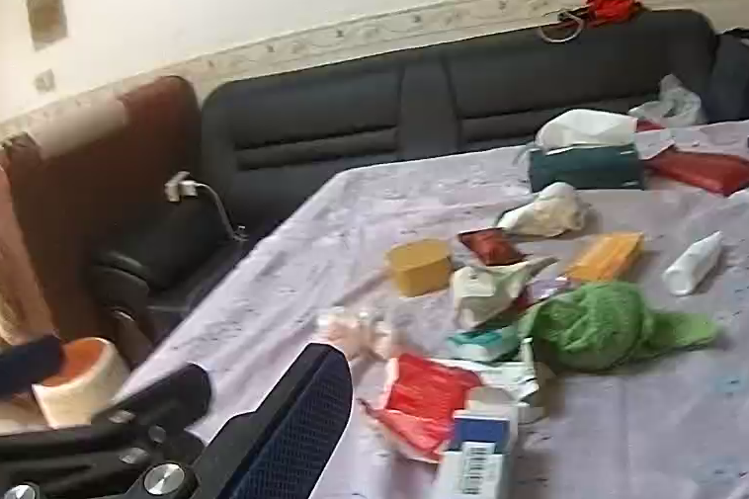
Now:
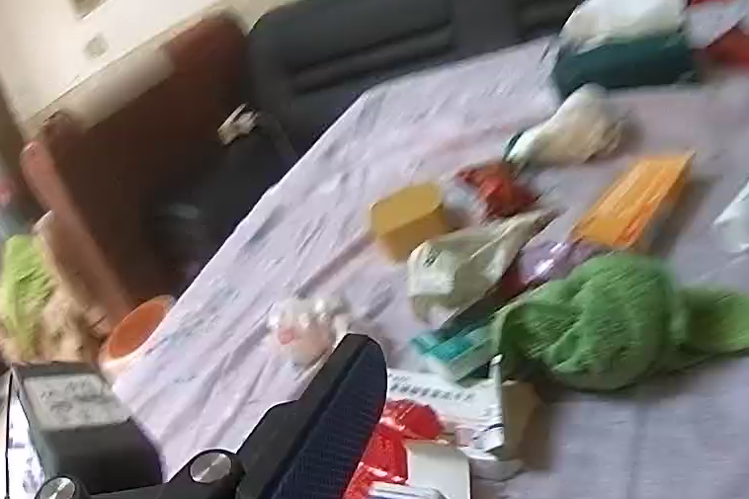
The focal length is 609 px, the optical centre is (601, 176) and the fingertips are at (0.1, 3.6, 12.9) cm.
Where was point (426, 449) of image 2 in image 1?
[482, 396]
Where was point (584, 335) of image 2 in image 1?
[591, 322]
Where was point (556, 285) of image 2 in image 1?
[568, 294]
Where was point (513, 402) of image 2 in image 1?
[538, 371]
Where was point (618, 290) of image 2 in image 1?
[611, 297]
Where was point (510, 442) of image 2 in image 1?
[538, 393]
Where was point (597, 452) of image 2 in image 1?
[595, 403]
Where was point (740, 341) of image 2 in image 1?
[687, 340]
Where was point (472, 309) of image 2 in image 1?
[495, 317]
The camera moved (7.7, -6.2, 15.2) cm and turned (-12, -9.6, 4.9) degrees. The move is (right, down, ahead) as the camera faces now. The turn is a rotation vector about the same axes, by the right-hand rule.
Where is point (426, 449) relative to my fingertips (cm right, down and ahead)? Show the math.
Match in image 1: (482, 396)
Lens distortion: large, but it mostly cancels out here
Without the rotation = (482, 396) rotated by (12, 9.6, -4.9) degrees = (602, 262)
Shift in y = 262 - 449 = -187 px
Pixels from centre = 262 - 176 = 86 px
Depth = (focal length * move down - pixels from centre * move ahead) / shift = (609 * (-6.2) - 86 * 15.2) / (-187) = (-3775.8 - 1307.2) / (-187) = -5083 / (-187) = 27.2 cm
Right of the camera ≈ -8.7 cm
Down from the camera ≈ 13.5 cm
From the fingertips = (right, down, depth) - fingertips = (-8.7, 13.5, 27.2) - (0.1, 3.6, 12.9) = (-8.8, 9.9, 14.3) cm
Between the fingers? no
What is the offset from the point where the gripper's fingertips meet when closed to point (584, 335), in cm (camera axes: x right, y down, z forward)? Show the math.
Match in image 1: (591, 322)
Lens distortion: small
Without the rotation = (591, 322) rotated by (12, 9.6, -4.9) degrees = (700, 189)
Shift in y = 189 - 335 = -146 px
Pixels from centre = 189 - 176 = 13 px
Depth = (focal length * move down - pixels from centre * move ahead) / shift = (609 * (-6.2) - 13 * 15.2) / (-146) = (-3775.8 - 197.6) / (-146) = -3973.4 / (-146) = 27.2 cm
Right of the camera ≈ -0.8 cm
Down from the camera ≈ 7.3 cm
From the fingertips = (right, down, depth) - fingertips = (-0.8, 7.3, 27.2) - (0.1, 3.6, 12.9) = (-0.9, 3.7, 14.3) cm
Between the fingers? no
